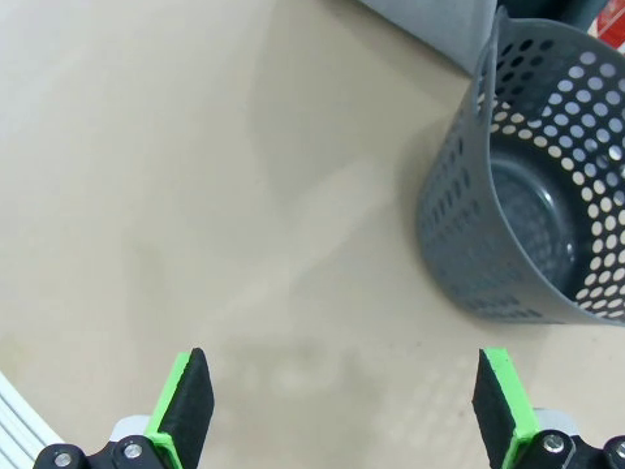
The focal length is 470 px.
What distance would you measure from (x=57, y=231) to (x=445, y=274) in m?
0.38

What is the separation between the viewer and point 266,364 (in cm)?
42.5

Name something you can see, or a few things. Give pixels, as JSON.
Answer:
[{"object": "black mesh basket", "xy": [585, 224]}]

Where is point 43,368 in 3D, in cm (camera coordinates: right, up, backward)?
(-26.2, -12.8, -39.4)

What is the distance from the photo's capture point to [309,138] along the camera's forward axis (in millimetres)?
492

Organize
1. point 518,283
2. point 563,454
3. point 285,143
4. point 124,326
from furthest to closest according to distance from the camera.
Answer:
point 285,143, point 124,326, point 518,283, point 563,454

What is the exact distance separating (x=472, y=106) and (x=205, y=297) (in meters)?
0.29

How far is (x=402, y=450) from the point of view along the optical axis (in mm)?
418

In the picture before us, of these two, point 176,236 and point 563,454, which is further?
point 176,236

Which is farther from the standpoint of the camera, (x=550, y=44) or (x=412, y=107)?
(x=412, y=107)

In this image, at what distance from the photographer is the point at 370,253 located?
0.47 m

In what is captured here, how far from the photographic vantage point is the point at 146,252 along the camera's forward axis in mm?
438

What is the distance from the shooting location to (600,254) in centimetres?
44.8

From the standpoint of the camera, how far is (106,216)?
0.44 metres

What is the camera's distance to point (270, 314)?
43.8 cm

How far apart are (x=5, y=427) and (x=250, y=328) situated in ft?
0.91

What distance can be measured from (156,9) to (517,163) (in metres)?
0.47

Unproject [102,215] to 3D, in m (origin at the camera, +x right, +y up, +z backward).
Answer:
(-0.211, 0.018, -0.442)
